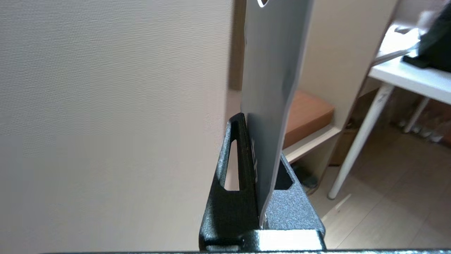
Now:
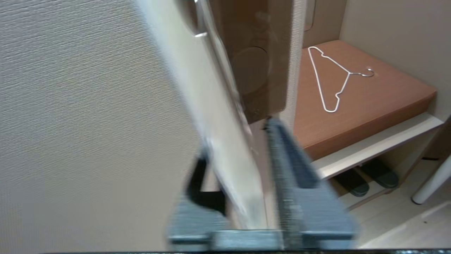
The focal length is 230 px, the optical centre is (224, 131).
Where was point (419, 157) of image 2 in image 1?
[328, 162]
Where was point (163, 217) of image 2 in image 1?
[183, 167]
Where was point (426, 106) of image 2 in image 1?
[329, 119]
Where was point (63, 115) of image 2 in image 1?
[162, 57]
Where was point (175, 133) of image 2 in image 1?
[212, 88]
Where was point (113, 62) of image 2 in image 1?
[198, 28]
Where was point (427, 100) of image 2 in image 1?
[329, 115]
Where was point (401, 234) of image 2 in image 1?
[324, 223]
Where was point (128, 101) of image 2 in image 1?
[196, 56]
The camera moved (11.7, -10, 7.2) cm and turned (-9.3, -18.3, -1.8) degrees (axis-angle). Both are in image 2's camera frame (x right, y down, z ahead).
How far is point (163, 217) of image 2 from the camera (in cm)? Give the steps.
Same point in image 1: (183, 167)
Lens distortion: small
With the camera's turn undone = (183, 167) rotated by (9.3, 18.3, 1.8) degrees = (257, 129)
Parallax in x = 257 - 163 = 94 px
Pixels from centre = 257 - 224 = 33 px
Depth = (focal length · move right - pixels from centre · move ahead) / parallax = (230 · 11.7 - 33 · 7.2) / 94 = (2691 - 237.6) / 94 = 2453.4 / 94 = 26.1 cm
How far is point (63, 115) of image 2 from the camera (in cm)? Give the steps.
Same point in image 1: (162, 57)
Lens distortion: small
With the camera's turn undone = (162, 57) rotated by (9.3, 18.3, 1.8) degrees = (238, 15)
Parallax in x = 238 - 63 = 175 px
Pixels from centre = 238 - 224 = 14 px
Depth = (focal length · move right - pixels from centre · move ahead) / parallax = (230 · 11.7 - 14 · 7.2) / 175 = (2691 - 100.8) / 175 = 2590.2 / 175 = 14.8 cm
